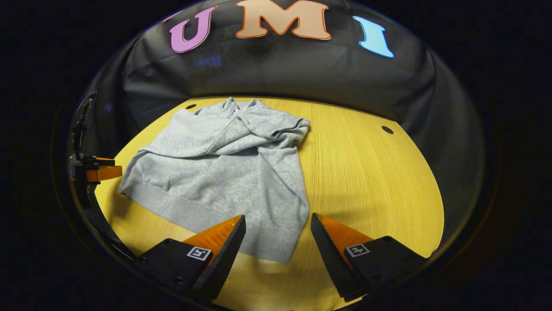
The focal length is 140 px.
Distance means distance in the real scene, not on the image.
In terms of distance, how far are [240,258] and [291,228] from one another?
3.39 inches

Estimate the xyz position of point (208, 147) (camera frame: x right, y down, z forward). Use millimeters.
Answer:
(-140, -25, 257)

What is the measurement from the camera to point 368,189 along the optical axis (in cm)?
22.3

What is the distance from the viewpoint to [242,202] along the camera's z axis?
0.200m

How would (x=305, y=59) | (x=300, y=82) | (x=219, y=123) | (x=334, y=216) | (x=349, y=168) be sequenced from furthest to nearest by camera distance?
(x=300, y=82) > (x=305, y=59) > (x=219, y=123) > (x=349, y=168) > (x=334, y=216)

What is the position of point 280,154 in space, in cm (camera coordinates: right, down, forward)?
(0.7, -0.9, 25.5)

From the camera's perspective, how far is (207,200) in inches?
7.76

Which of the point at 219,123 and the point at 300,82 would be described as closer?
the point at 219,123

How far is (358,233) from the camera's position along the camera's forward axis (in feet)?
0.290

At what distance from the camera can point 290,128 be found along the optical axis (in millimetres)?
263

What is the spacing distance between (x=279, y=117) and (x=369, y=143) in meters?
0.283

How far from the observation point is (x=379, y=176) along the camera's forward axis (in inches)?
9.69

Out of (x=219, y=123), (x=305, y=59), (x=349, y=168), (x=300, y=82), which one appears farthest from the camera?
(x=300, y=82)

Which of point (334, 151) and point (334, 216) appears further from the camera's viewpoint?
point (334, 151)

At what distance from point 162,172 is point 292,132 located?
0.303m

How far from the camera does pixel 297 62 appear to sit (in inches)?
16.56

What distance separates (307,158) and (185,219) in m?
0.268

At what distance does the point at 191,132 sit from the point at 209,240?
0.297 m

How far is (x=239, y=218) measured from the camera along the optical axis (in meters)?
0.132

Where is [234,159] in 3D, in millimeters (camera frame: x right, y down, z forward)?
(-85, 2, 266)

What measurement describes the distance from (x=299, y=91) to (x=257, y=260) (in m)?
0.633

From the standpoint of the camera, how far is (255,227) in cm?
16.7

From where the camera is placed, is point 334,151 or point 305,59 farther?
point 305,59
